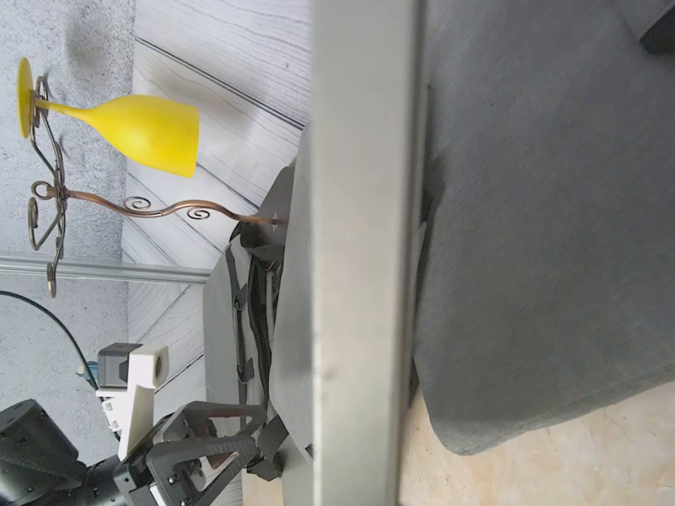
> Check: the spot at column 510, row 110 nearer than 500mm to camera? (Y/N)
Y
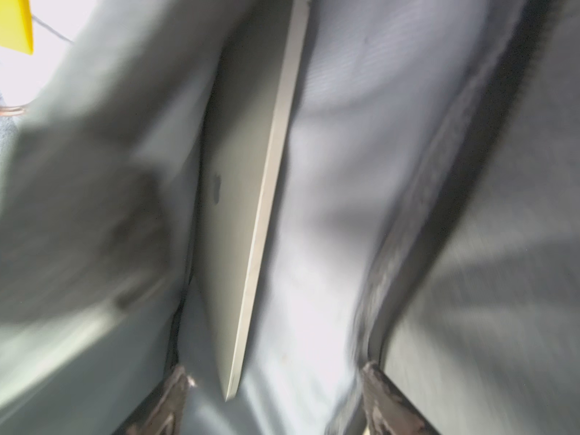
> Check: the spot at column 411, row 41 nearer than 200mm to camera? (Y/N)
Y
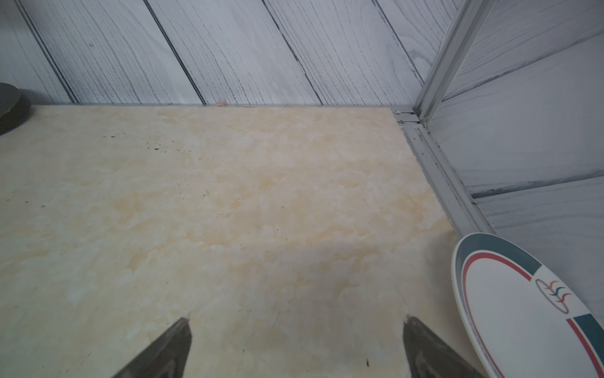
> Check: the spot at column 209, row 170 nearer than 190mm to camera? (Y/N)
N
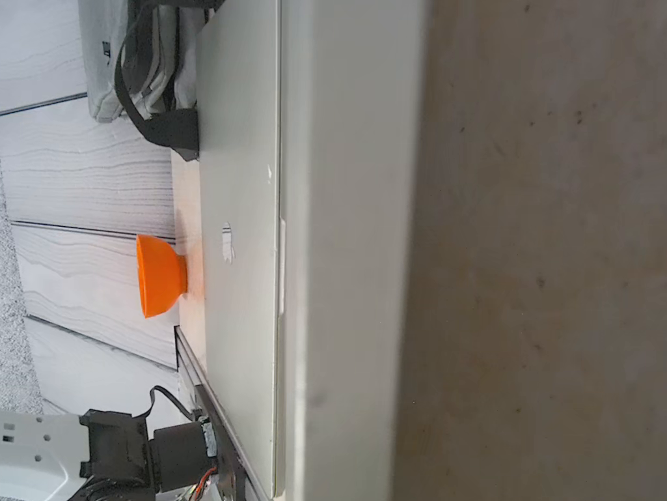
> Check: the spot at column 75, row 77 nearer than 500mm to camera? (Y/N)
N
